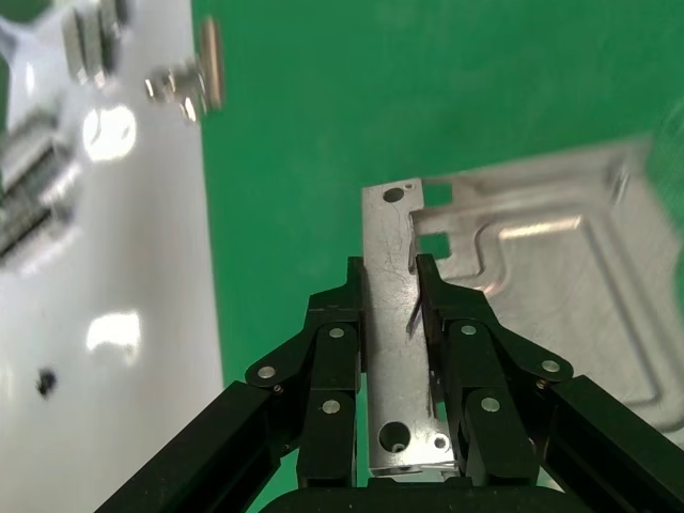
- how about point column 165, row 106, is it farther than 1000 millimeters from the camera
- no
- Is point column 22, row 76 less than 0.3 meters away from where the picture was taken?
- no
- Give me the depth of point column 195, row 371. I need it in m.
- roughly 0.388 meters
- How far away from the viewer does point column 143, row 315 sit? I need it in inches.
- roughly 17.1 inches
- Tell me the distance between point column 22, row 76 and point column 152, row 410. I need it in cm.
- roughly 54.4 centimeters
